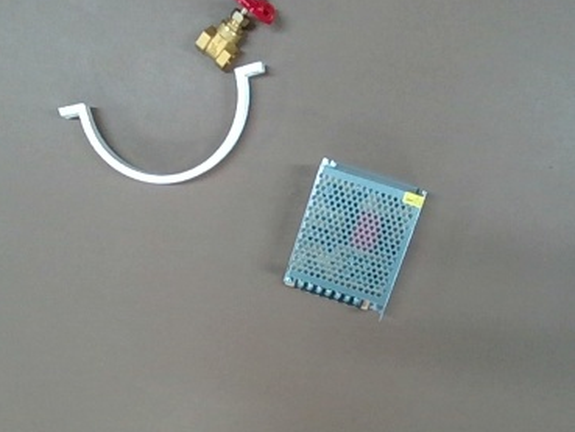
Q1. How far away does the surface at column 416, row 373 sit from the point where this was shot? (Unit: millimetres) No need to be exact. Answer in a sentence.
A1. The surface at column 416, row 373 lies at roughly 617 mm from the camera.

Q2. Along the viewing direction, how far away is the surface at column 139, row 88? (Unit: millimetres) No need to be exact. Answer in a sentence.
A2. The estimated depth of the surface at column 139, row 88 from the camera is 590 mm.

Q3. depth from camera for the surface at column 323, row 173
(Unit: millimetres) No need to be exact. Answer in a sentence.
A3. The surface at column 323, row 173 sits 558 mm from the camera.

